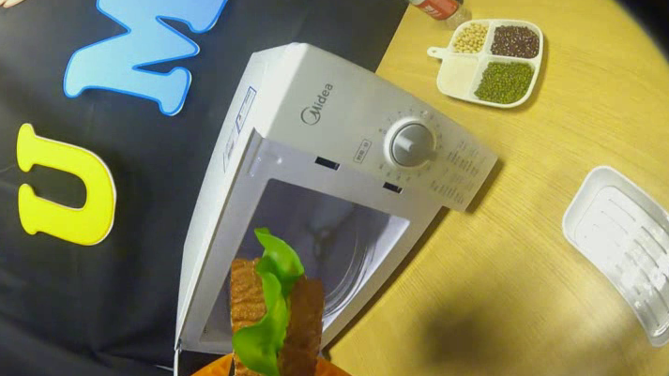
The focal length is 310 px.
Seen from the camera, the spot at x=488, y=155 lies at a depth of 10.8 inches.
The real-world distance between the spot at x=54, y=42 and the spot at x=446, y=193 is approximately 30.6 inches.
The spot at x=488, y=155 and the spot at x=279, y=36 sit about 18.3 inches from each other.
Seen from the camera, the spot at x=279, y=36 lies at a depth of 20.7 inches.
